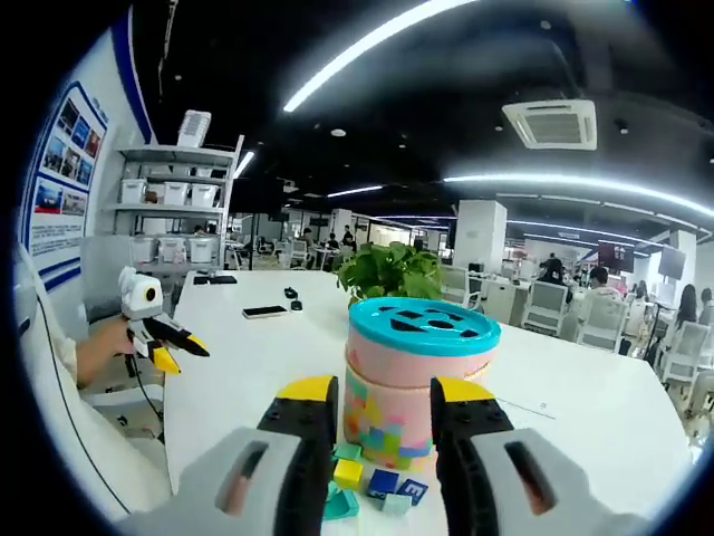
depth of the spot at (480, 139)
A. 3 feet
B. 8 feet
C. 5 feet
D. 2 feet
B. 8 feet
How far is the spot at (329, 111) from where the picture was taken?
A. 8 feet
B. 2 feet
C. 4 feet
A. 8 feet
Camera distance of the spot at (385, 182)?
A. 11 feet
B. 17 feet
C. 8 feet
B. 17 feet
nearer the camera? the spot at (211, 156) or the spot at (340, 113)
A. the spot at (340, 113)
B. the spot at (211, 156)
B. the spot at (211, 156)
What's the 3D distance the spot at (211, 156) to the spot at (329, 111)?
A. 5 feet
B. 3 feet
A. 5 feet
Pick the nearer of the spot at (446, 400) and the spot at (341, 213).
A. the spot at (341, 213)
B. the spot at (446, 400)
B. the spot at (446, 400)
